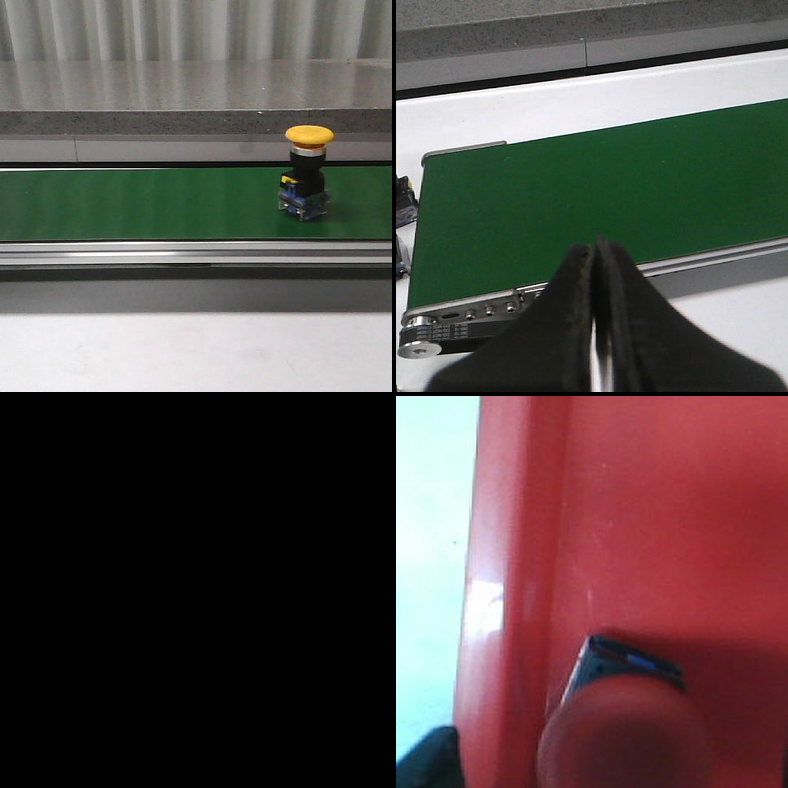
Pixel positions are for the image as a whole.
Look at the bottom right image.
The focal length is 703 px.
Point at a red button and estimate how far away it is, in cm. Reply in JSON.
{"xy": [625, 770], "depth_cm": 14.4}
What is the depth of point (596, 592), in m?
0.22
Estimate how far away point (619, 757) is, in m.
0.14
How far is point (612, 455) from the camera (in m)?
0.21
